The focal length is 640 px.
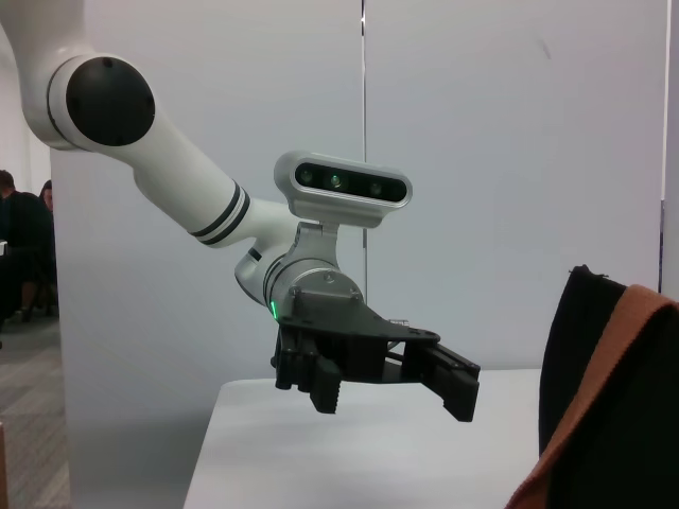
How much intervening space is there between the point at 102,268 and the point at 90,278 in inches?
0.77

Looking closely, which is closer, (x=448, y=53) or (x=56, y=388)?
(x=448, y=53)

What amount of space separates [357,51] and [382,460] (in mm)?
511

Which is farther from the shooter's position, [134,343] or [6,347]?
[6,347]

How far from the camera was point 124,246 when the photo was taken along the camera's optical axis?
0.839 m

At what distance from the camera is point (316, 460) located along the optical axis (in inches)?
23.44

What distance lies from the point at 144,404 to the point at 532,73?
674 millimetres

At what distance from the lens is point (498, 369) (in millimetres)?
891

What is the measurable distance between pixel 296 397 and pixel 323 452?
16.3 cm

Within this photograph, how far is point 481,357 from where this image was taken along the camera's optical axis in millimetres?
887

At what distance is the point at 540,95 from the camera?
85.2 cm

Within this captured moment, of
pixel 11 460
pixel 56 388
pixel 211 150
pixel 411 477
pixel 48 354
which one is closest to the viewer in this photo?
pixel 411 477

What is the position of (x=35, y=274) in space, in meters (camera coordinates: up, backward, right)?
(-0.104, -3.780, -1.813)

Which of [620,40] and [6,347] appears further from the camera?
[6,347]

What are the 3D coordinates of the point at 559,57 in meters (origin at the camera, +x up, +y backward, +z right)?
(0.260, -0.848, 0.279)

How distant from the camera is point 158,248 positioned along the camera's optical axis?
84.1 centimetres

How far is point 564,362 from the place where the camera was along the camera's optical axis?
0.330m

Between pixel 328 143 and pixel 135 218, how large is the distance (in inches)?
10.58

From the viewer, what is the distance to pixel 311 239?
0.523m

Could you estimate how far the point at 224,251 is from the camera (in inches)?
33.38

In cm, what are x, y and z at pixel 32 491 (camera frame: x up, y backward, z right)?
(-67.2, -184.7, -89.6)

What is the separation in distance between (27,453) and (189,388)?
5.120 ft

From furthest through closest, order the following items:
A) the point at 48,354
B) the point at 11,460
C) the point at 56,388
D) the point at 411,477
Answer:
1. the point at 48,354
2. the point at 56,388
3. the point at 11,460
4. the point at 411,477
